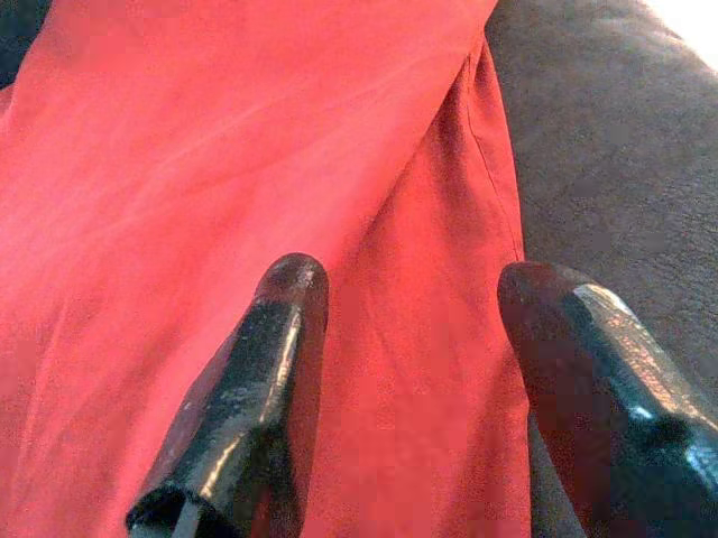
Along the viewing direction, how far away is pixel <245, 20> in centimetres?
23.2 cm.
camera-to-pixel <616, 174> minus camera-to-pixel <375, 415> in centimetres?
6.6 cm.
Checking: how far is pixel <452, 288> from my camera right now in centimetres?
16.2 cm.
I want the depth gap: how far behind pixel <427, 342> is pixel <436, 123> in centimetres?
5.0 cm.
